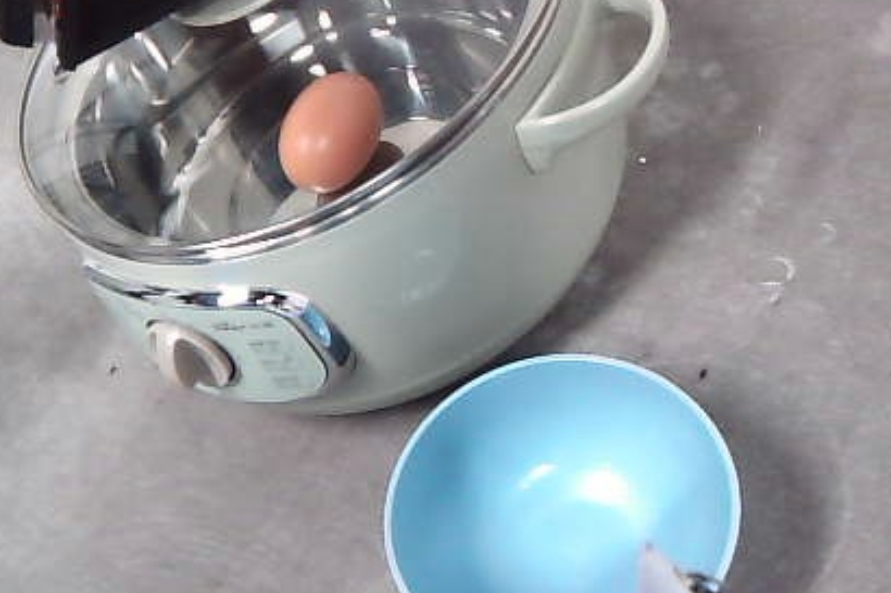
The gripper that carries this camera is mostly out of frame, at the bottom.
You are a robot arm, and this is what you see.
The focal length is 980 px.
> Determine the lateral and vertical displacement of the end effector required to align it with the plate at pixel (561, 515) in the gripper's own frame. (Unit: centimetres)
Right 9.6cm and down 10.5cm.
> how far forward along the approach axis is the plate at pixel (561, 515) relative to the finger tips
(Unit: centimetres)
22.0cm.
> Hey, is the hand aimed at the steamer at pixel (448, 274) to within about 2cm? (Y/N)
N.
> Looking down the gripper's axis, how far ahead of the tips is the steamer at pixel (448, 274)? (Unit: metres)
0.235m.
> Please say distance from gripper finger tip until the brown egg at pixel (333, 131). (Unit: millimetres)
329mm.
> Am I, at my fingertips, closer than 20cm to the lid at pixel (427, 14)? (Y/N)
N.
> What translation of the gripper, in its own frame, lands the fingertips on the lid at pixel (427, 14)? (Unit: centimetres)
Right 5.1cm, up 7.5cm and forward 36.0cm.
